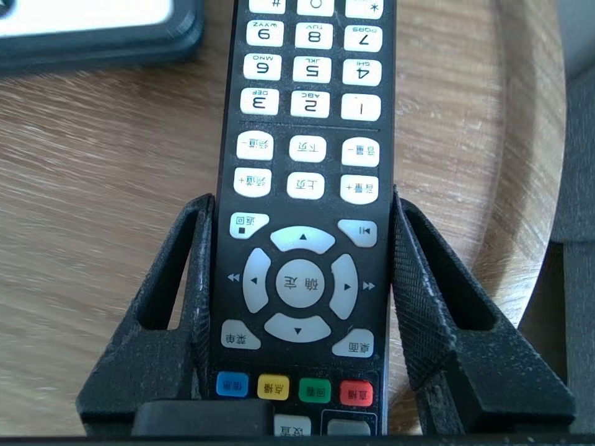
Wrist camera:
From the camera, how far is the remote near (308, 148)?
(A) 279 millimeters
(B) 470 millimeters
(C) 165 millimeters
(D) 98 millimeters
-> D
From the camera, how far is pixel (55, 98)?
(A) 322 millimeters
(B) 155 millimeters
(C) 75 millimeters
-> B
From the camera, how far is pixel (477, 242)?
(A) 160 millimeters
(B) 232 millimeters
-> A
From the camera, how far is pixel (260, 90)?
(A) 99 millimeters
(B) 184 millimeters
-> A
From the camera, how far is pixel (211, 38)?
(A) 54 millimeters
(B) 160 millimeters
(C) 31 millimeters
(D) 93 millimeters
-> B
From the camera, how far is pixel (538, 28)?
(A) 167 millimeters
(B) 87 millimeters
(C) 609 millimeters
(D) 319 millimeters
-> A
